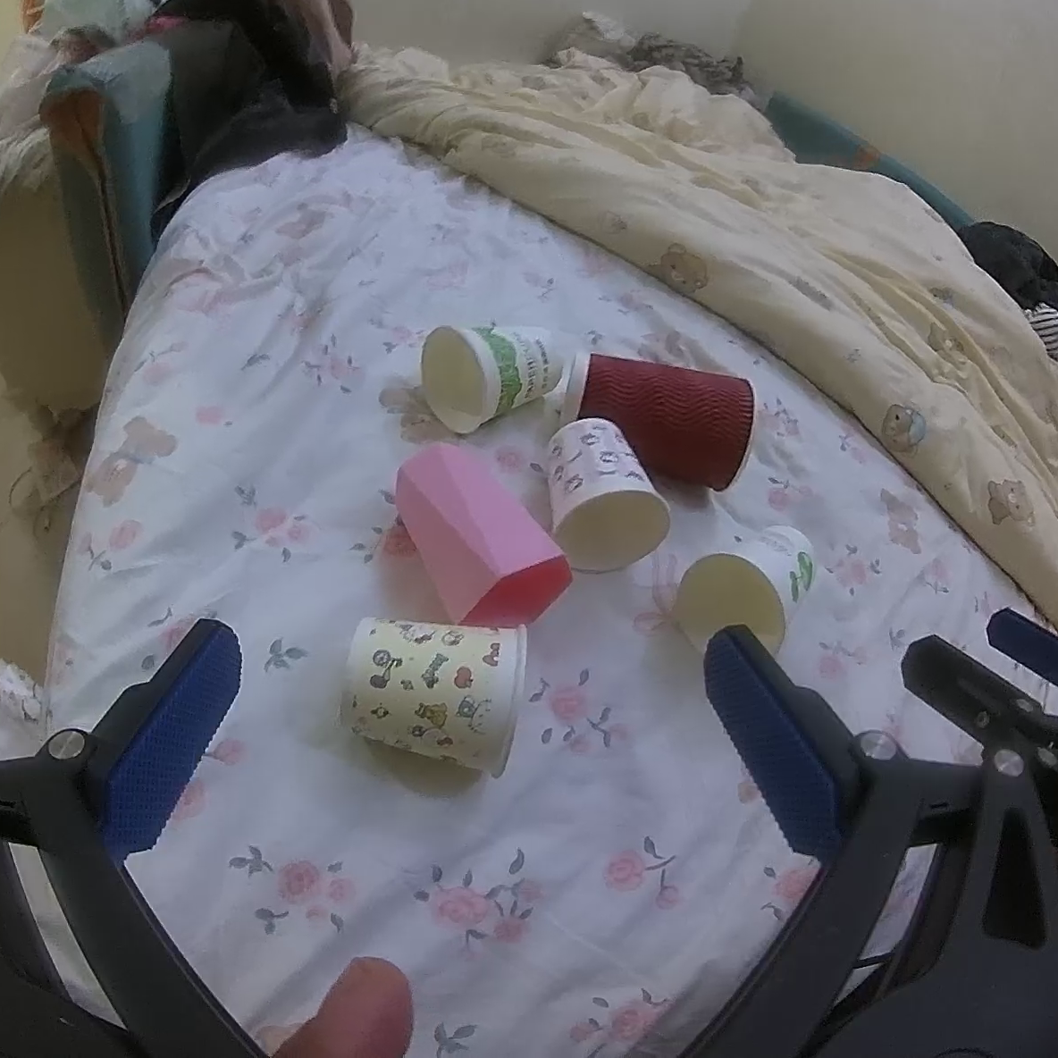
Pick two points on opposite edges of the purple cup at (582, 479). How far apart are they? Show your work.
True span ~ 9.1 cm
Endpoints: (554, 435), (635, 561)
Span in pixels = sqrt((635 - 554)**2 + (561 - 435)**2) = 150 px
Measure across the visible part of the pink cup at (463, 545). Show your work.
True span ~ 5.9 cm
Endpoints: (428, 575), (519, 500)
Span in pixels = sqrt((519 - 428)**2 + (575 - 500)**2) = 118 px
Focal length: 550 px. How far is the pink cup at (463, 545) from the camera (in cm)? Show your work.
Depth = focal length * true span / span in pixels = 550 * 5.9 / 118 = 27.5 cm
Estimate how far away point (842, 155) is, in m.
0.958
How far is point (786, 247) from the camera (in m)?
0.563
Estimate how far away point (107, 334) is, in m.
0.473
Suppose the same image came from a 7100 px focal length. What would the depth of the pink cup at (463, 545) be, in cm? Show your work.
Depth = focal length * true span / span in pixels = 7100 * 5.9 / 118 = 355.0 cm
